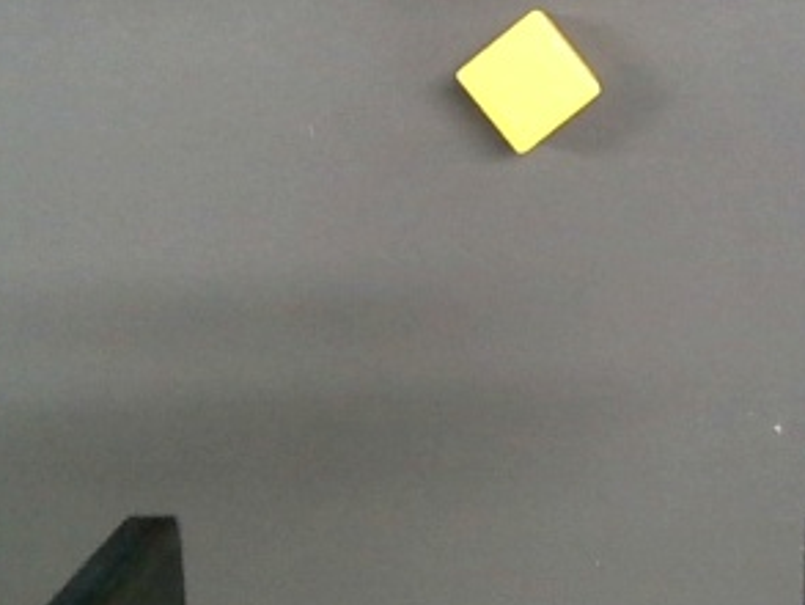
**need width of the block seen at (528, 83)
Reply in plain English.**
The block seen at (528, 83) measures 5.3 cm across.

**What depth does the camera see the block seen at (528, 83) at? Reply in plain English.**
In this image, the depth of the block seen at (528, 83) is roughly 50.6 cm.

